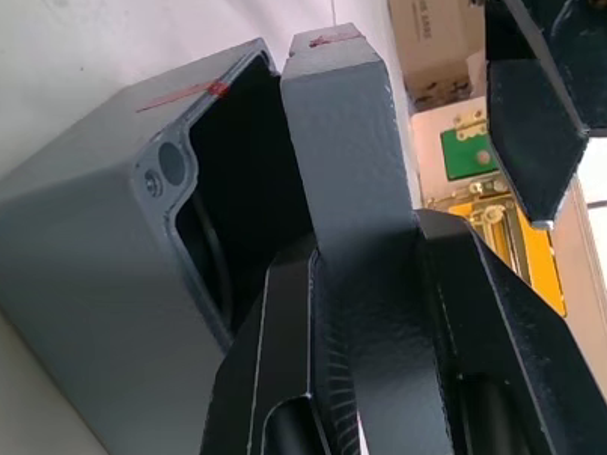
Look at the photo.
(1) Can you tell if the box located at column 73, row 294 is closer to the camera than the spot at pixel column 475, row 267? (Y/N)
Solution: N
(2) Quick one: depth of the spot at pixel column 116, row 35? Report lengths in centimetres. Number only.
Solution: 15.3
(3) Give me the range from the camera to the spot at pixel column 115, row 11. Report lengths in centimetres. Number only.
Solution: 15.4
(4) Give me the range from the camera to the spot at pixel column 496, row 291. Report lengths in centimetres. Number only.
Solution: 7.0
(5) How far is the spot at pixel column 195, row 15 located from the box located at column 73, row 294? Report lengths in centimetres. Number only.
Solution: 13.2
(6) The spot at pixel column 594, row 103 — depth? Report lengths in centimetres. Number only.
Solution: 9.1
